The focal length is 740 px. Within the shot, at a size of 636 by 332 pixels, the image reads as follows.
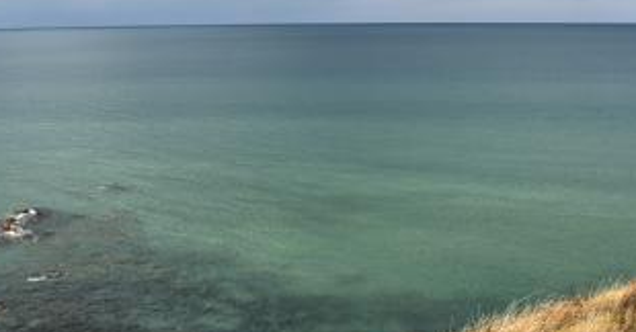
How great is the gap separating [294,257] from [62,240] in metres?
14.4

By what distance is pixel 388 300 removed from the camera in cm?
3577

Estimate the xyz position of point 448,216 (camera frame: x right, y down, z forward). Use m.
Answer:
(8.87, 3.51, 50.72)

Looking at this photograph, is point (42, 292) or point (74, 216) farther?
point (74, 216)

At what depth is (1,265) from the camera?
4008 cm

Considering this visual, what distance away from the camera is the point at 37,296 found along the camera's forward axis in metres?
35.6

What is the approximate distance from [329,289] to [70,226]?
64.6 ft

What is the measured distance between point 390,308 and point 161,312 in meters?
10.8

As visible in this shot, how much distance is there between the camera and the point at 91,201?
5456 cm

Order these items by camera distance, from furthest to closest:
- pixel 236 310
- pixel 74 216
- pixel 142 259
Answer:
pixel 74 216
pixel 142 259
pixel 236 310

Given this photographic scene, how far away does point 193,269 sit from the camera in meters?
40.2

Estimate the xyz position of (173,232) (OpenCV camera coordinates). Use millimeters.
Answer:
(-9246, 4310, 47048)

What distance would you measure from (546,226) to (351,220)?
12.6 m

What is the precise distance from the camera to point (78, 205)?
175 feet

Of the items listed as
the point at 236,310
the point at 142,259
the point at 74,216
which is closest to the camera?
the point at 236,310

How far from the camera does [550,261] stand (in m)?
40.9

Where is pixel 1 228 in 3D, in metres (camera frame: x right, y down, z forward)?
(-20.31, 4.05, 47.03)

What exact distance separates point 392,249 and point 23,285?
66.9 ft

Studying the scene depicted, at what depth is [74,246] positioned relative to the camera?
43.5 meters

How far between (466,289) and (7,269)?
24321 millimetres

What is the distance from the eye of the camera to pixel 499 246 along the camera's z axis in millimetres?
43725

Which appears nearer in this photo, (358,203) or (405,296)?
(405,296)
